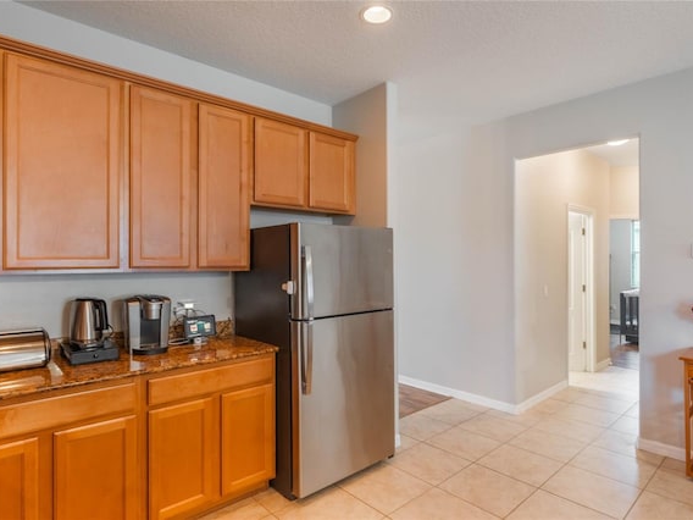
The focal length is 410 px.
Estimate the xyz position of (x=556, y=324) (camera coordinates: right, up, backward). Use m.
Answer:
(2.26, -0.69, -4.38)

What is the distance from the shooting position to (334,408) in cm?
251

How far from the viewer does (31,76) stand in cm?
199

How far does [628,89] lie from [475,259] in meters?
1.83

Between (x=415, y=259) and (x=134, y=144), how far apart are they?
3098mm

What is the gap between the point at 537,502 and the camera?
7.78 ft

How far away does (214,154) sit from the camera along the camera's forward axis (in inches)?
101

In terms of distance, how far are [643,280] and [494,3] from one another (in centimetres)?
222

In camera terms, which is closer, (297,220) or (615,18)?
(615,18)

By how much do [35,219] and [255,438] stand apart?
5.31 ft

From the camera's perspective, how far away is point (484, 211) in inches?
157

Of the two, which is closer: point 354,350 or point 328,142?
point 354,350

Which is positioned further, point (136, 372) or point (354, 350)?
point (354, 350)

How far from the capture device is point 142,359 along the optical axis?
2.19m

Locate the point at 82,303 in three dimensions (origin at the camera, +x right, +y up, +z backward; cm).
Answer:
(-139, -23, -219)

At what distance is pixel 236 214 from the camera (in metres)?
2.66

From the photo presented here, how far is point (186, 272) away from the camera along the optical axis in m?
2.72

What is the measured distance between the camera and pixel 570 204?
14.9ft

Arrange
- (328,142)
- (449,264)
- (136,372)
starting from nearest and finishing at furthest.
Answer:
(136,372) < (328,142) < (449,264)

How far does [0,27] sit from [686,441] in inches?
179

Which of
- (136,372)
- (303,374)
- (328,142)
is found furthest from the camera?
(328,142)

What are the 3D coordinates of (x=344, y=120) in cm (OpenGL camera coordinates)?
(-1, 117, -343)

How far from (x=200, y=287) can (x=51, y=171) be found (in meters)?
1.09
